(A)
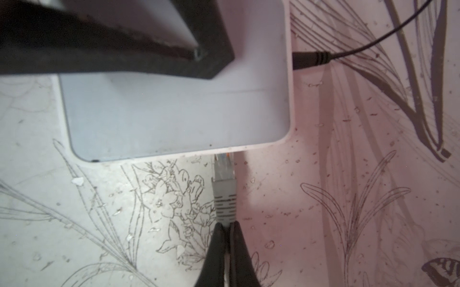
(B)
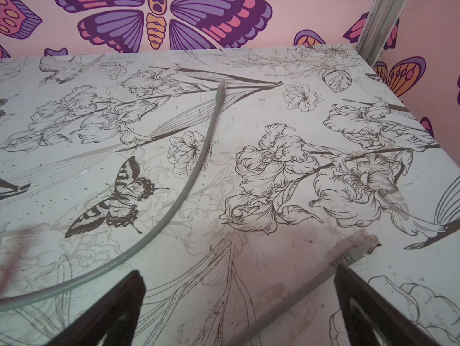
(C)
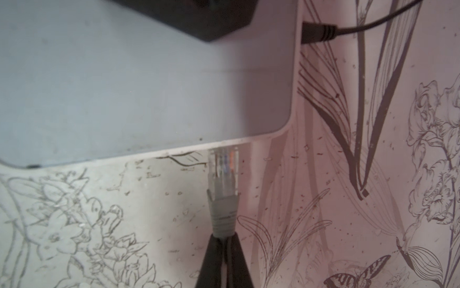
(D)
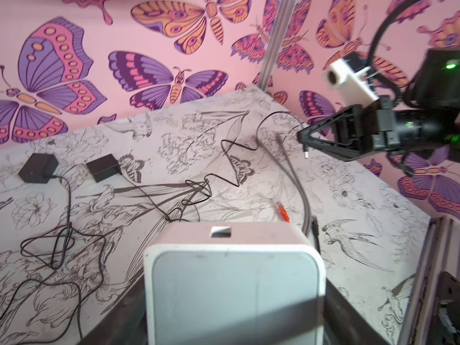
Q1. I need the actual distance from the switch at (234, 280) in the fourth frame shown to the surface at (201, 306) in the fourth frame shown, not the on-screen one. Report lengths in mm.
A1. 16mm.

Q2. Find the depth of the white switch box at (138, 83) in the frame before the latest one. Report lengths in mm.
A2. 51mm.

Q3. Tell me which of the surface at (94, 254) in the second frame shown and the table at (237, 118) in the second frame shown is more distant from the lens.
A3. The table at (237, 118) in the second frame shown.

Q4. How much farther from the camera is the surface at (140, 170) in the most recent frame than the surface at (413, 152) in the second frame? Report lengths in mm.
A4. 211mm.

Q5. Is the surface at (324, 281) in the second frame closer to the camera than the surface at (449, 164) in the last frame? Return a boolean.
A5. True

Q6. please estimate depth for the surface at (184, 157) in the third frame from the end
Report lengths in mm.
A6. 228mm.

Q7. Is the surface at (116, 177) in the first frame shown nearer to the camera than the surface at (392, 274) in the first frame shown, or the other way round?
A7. The surface at (116, 177) in the first frame shown.

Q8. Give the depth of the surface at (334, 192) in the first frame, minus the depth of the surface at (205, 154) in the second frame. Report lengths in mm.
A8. -116mm.

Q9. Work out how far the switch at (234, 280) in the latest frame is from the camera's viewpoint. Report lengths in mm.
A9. 73mm.

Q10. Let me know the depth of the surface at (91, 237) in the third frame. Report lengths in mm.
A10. 82mm.

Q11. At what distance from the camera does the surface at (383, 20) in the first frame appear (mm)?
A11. 104mm.

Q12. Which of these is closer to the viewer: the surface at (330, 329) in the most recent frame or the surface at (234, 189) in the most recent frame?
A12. The surface at (330, 329) in the most recent frame.

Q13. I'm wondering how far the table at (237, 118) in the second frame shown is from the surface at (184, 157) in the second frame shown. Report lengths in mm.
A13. 87mm.

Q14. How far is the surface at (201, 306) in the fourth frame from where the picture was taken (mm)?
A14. 75mm.

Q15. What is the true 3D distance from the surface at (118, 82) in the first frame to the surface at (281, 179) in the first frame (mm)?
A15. 100mm.

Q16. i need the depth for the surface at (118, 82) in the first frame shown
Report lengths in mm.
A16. 68mm.

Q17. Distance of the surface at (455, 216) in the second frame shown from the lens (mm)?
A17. 174mm.

